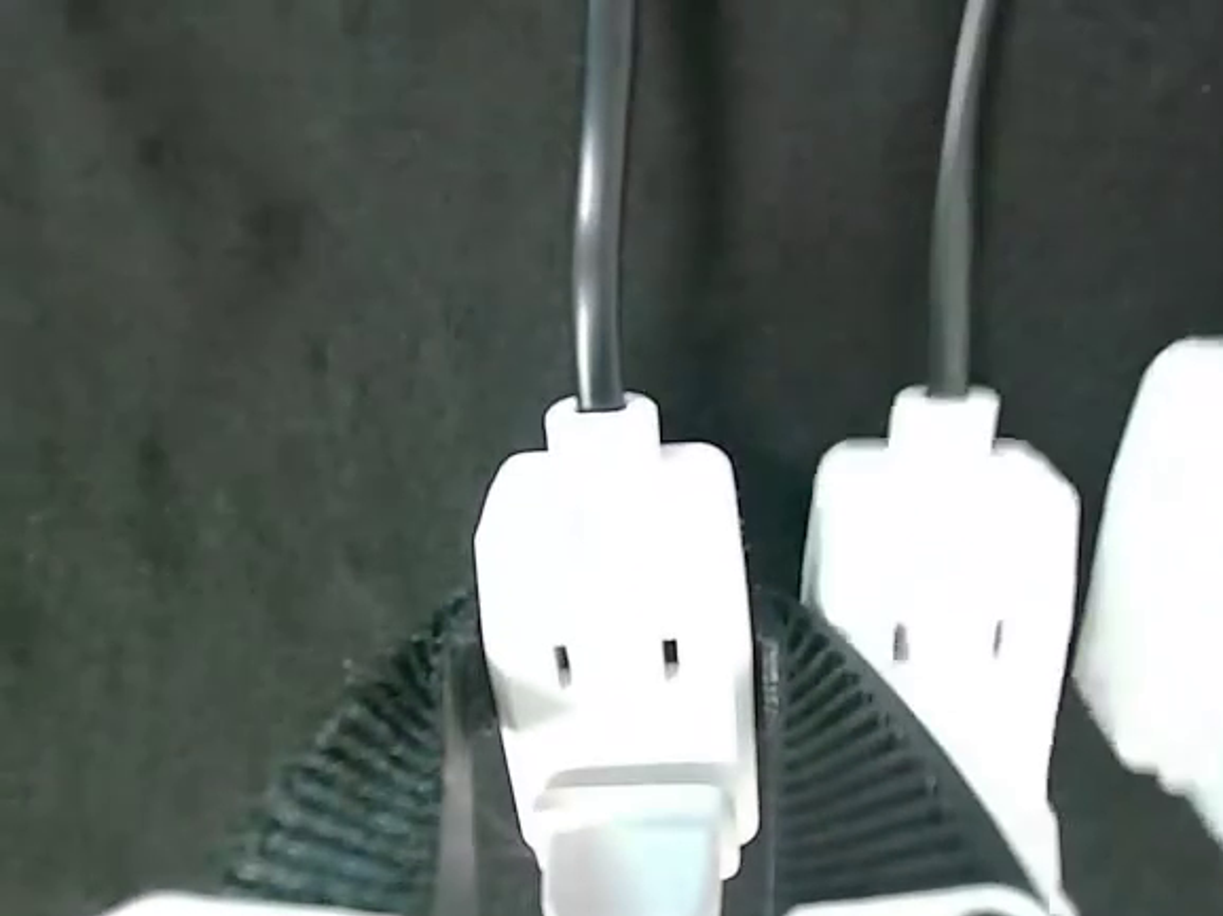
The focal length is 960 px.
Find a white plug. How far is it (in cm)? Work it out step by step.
Pixel: (608, 540)
Opposite edges: (500, 716), (751, 693)
Apparent size = sqrt((751 - 500)^2 + (716 - 693)^2) = 252 px
Real size ≈ 2.9 cm
Distance = focal length * real size / apparent size = 960 * 2.9 / 252 = 11.0 cm
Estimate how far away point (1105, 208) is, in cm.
11.8
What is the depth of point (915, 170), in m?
0.114
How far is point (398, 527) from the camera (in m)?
0.126
